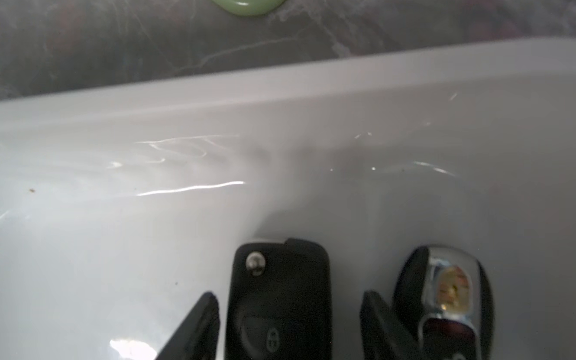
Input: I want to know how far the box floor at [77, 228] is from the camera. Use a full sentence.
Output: The box floor at [77, 228] is at a depth of 11.6cm.
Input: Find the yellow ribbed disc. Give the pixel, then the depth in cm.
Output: I don't see any yellow ribbed disc in this image.
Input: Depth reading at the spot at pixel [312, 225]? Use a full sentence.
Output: The picture puts the spot at pixel [312, 225] at a depth of 11.1cm.
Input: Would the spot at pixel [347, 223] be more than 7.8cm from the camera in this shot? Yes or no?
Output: Yes
